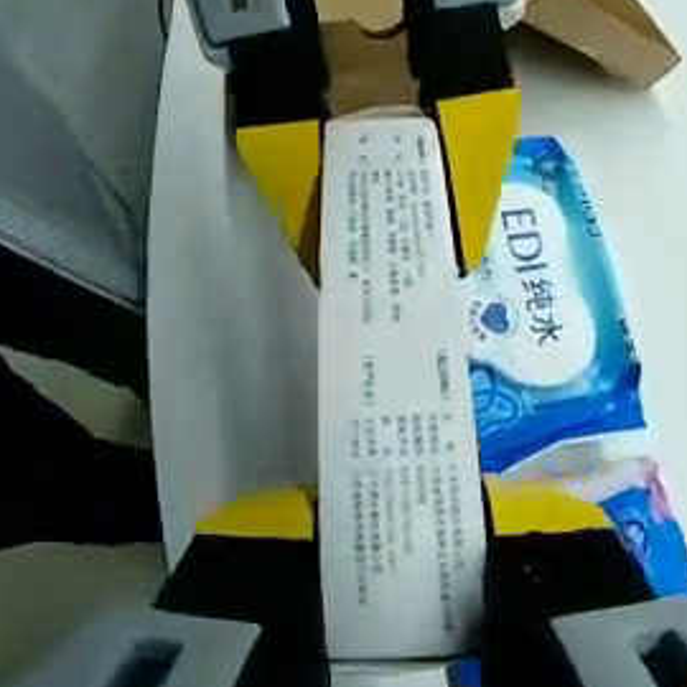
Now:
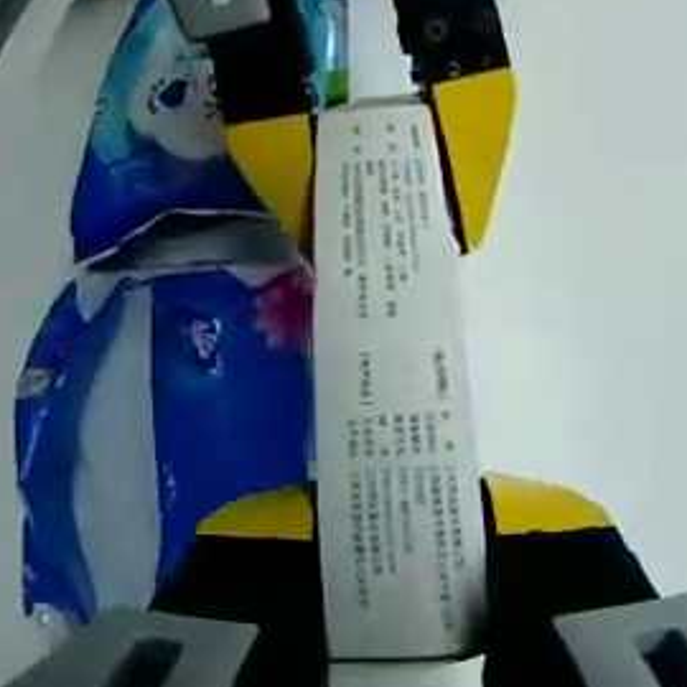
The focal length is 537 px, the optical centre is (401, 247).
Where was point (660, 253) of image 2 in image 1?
out of view
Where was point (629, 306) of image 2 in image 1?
out of view
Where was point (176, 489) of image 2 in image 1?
hidden
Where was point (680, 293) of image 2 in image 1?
out of view
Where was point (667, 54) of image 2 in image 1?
out of view
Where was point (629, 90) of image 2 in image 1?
out of view
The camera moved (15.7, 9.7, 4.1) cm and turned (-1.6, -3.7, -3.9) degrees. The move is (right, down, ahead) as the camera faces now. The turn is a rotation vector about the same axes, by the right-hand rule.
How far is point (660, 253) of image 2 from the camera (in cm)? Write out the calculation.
Same point in image 1: out of view, so can't triangulate
Estimated depth ~ 20.6 cm
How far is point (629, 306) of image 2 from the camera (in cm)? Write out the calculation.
Same point in image 1: out of view, so can't triangulate
Estimated depth ~ 19.5 cm
